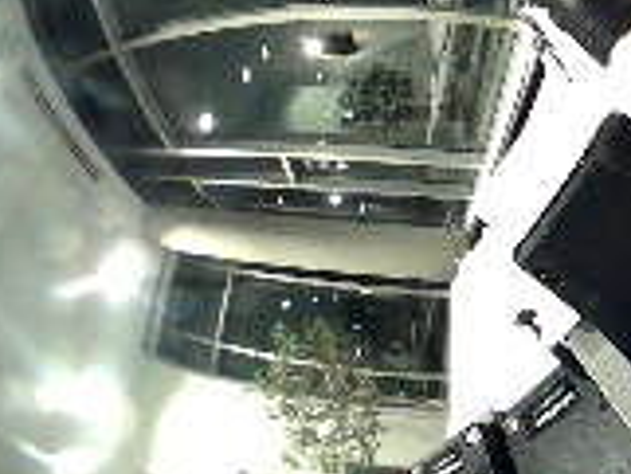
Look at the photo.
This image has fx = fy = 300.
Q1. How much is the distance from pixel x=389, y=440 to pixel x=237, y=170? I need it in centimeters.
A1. About 343 centimeters apart.

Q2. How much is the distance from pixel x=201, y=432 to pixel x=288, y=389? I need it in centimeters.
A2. About 183 centimeters apart.

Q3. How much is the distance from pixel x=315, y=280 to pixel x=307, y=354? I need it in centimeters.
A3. About 146 centimeters apart.

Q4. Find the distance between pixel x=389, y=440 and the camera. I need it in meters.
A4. Roughly 2.87 meters from the viewpoint.

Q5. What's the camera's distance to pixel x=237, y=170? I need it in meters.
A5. Roughly 3.39 meters.

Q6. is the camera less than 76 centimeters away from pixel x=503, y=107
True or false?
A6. false

